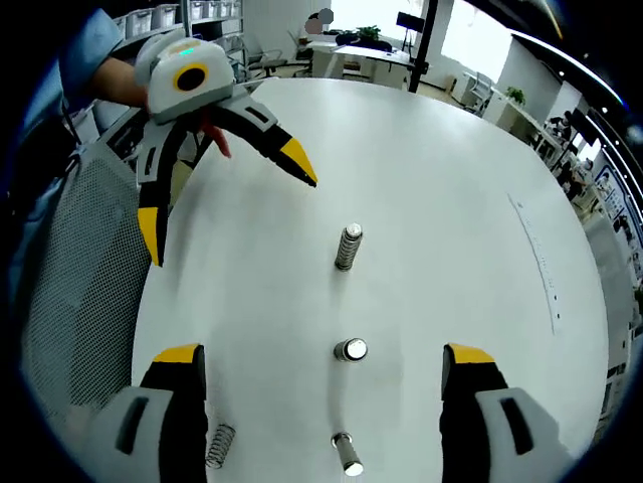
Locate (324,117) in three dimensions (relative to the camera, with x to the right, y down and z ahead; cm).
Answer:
(-0.3, -25.3, 35.0)

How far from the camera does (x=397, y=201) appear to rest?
0.250 metres

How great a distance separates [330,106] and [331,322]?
16.71 inches

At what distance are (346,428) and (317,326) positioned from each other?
96 millimetres

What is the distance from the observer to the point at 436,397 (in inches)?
5.53

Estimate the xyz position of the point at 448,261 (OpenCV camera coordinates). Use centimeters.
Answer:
(14.1, 1.3, 21.3)

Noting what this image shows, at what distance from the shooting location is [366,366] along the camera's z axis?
15.8 centimetres

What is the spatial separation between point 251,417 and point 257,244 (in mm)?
166

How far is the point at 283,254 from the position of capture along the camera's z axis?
0.205 metres

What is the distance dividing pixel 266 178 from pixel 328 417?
270 mm

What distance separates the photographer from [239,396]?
13.6 centimetres

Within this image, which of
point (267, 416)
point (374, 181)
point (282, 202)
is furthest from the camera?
point (374, 181)

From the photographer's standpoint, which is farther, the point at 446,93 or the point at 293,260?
the point at 446,93

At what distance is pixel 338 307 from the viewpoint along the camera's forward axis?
0.183 meters

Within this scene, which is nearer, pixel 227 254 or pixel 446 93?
pixel 227 254

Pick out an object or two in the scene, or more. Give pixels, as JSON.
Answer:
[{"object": "white power strip", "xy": [539, 262]}, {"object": "loose spring", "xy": [220, 443]}]

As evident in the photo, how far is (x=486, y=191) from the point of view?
0.287m

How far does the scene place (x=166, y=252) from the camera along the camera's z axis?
0.643 ft
